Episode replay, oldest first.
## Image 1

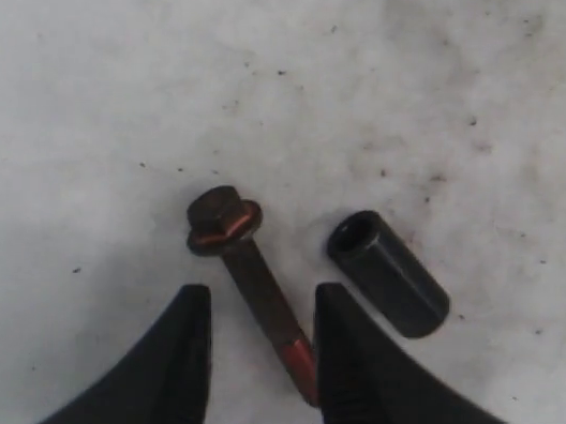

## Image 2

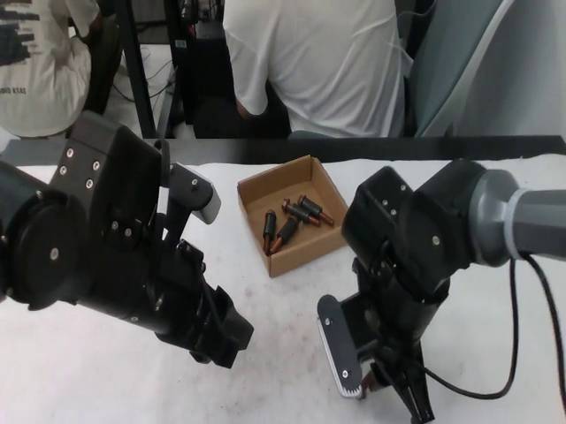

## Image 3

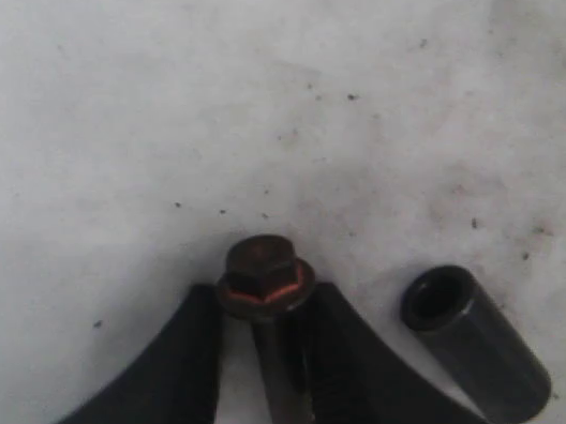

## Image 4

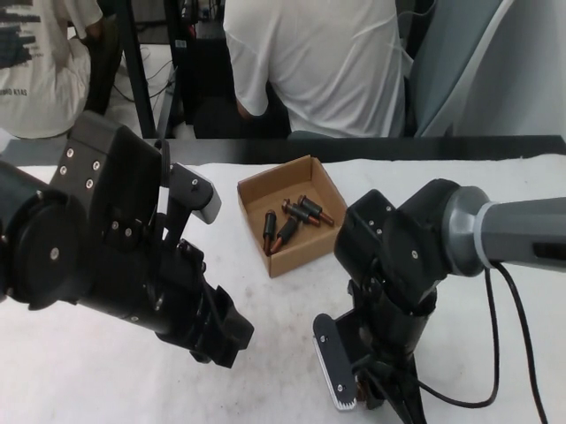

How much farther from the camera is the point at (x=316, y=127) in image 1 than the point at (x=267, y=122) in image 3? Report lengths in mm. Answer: 32 millimetres
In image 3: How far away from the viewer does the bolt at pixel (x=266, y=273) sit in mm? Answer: ~98 millimetres
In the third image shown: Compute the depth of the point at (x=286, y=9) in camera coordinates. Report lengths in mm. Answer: ~95 millimetres
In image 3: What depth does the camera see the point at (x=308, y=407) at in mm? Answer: ~122 millimetres
